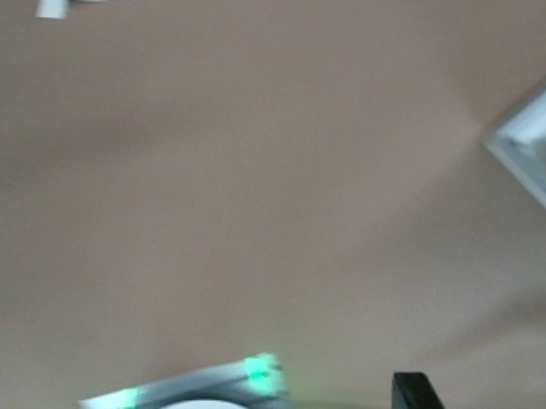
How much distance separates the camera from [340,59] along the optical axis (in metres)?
0.51

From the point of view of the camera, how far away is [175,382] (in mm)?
675

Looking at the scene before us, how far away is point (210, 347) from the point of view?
2.155 feet

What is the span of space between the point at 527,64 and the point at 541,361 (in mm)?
348

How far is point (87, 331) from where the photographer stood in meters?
0.62

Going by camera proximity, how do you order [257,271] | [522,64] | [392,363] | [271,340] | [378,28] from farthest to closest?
1. [392,363]
2. [271,340]
3. [257,271]
4. [522,64]
5. [378,28]

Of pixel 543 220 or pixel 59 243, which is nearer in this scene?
pixel 59 243

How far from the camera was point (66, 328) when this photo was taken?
617 millimetres

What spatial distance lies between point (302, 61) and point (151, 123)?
127 mm

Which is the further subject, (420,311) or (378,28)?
(420,311)

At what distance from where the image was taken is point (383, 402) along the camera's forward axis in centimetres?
73.7

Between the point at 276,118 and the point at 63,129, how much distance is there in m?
0.17

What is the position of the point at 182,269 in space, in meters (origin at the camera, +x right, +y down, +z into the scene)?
(-0.080, 0.057, 0.601)

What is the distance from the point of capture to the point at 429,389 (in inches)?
5.71

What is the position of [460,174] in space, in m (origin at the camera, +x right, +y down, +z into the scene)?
(0.161, -0.027, 0.589)

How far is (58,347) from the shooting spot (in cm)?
62.8

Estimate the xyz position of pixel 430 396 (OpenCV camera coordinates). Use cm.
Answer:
(3.2, 3.9, 14.3)

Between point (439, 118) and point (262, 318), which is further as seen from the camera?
point (262, 318)

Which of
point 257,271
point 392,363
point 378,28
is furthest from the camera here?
point 392,363

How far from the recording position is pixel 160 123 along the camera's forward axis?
1.704ft

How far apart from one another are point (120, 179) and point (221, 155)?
84 mm

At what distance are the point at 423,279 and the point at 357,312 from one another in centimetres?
7.0

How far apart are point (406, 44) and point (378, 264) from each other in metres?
0.21
